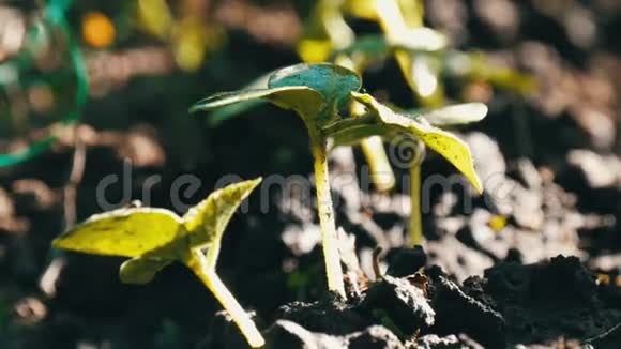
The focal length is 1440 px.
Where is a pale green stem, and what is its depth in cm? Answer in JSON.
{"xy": [327, 216], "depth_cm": 38.2}
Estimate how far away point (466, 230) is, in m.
0.482
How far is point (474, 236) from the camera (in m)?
0.478
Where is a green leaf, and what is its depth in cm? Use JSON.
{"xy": [297, 91], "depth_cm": 36.0}
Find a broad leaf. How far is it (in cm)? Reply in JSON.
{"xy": [272, 94], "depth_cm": 36.2}
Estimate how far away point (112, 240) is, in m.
0.354
